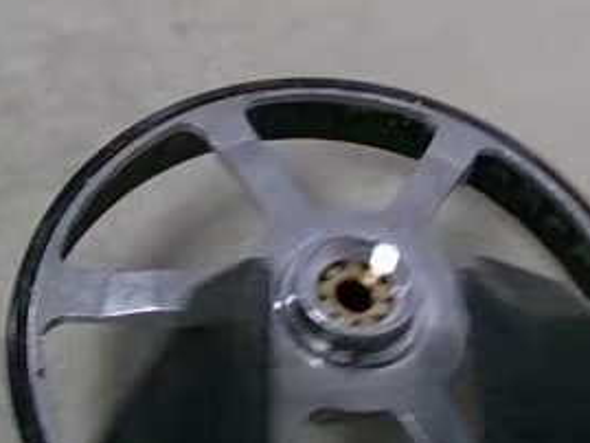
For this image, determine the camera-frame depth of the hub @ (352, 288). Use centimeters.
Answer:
10.2 cm.
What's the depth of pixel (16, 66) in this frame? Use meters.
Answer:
0.161 m.
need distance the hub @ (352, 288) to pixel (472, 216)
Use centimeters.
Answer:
3.4 cm.
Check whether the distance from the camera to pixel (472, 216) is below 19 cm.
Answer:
Yep.
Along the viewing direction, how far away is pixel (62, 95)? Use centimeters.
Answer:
15.7 cm.
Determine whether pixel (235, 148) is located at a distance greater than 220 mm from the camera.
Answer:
Nope.
